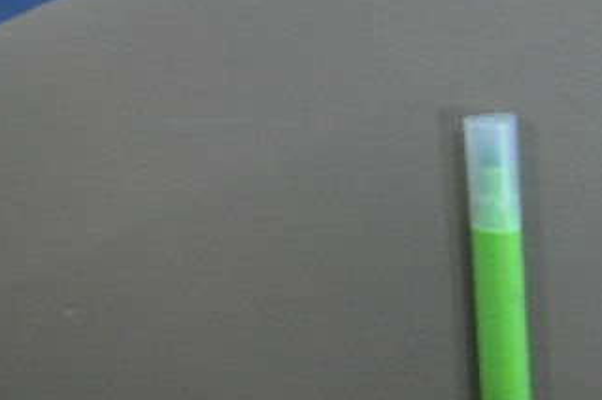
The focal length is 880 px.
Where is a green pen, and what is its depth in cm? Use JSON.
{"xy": [501, 331], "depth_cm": 28.7}
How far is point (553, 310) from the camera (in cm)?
29.7
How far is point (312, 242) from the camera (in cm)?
28.7
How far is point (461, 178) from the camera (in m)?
0.288
